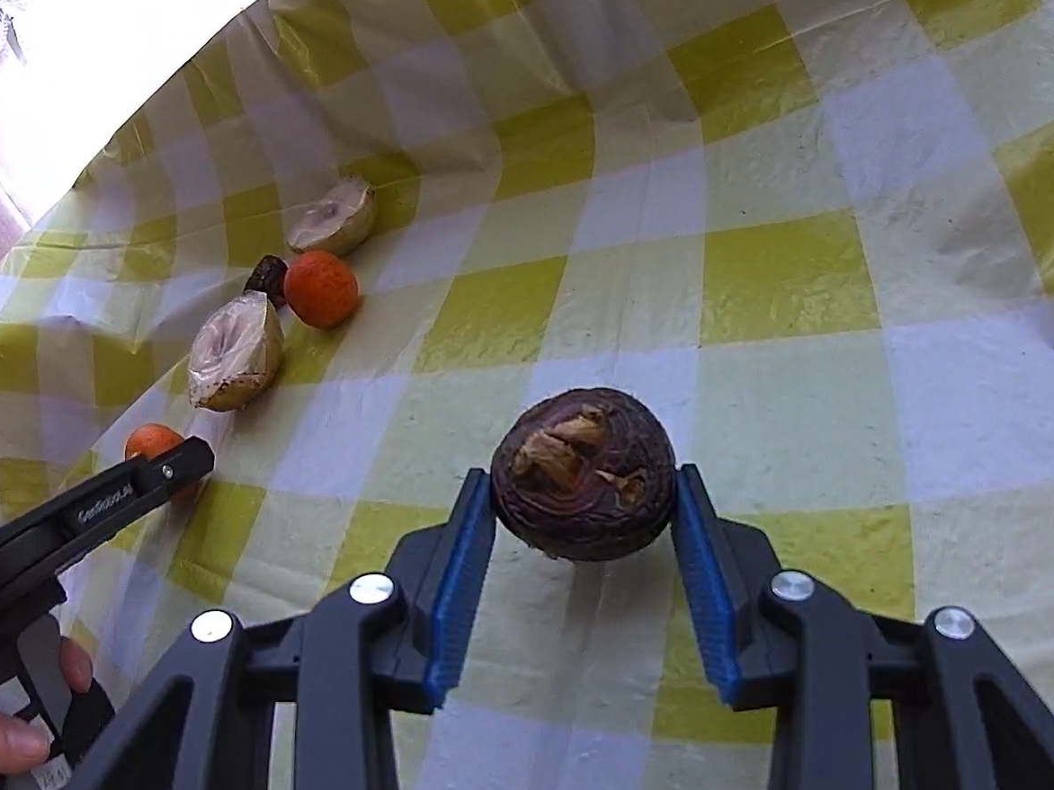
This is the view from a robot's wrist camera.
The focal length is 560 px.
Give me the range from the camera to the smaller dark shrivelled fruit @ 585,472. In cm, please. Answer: Approximately 11.0 cm.
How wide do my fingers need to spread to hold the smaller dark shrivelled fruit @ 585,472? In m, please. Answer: It's about 0.039 m across.
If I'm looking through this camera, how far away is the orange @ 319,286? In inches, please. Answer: The orange @ 319,286 sits about 9.6 in away.
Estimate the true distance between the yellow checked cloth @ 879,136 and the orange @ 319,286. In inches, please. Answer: About 10.0 in.
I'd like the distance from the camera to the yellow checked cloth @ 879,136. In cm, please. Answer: It's about 17.9 cm away.
